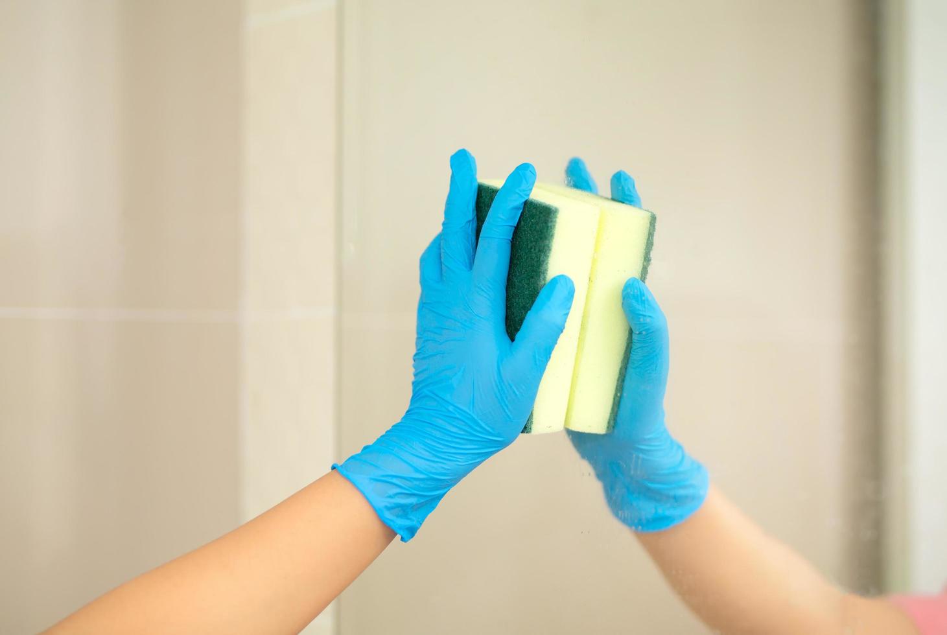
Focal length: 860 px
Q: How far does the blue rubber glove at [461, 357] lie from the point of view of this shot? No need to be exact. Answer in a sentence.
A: The blue rubber glove at [461, 357] sits about 456 mm away.
